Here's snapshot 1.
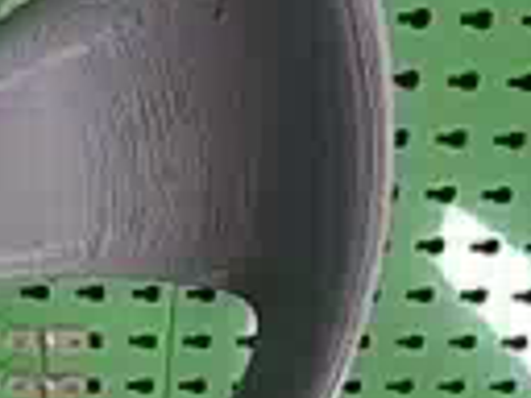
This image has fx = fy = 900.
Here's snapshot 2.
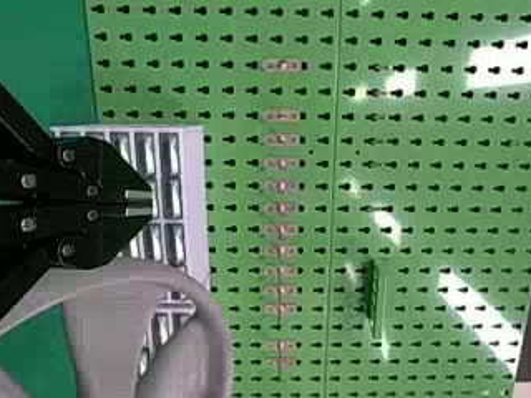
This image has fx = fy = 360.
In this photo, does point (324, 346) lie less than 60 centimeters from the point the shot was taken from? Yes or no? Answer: No.
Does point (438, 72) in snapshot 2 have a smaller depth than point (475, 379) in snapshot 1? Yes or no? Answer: Yes.
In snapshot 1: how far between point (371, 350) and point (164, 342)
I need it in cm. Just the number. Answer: 19.5
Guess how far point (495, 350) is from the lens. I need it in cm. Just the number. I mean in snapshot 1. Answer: 90.0
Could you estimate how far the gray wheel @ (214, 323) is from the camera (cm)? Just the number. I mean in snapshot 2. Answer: 35.7
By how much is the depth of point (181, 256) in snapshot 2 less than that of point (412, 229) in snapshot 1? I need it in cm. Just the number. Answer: 16.8
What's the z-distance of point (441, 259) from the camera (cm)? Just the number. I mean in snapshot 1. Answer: 84.8
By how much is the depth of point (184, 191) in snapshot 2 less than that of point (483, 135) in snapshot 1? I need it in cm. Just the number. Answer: 16.1
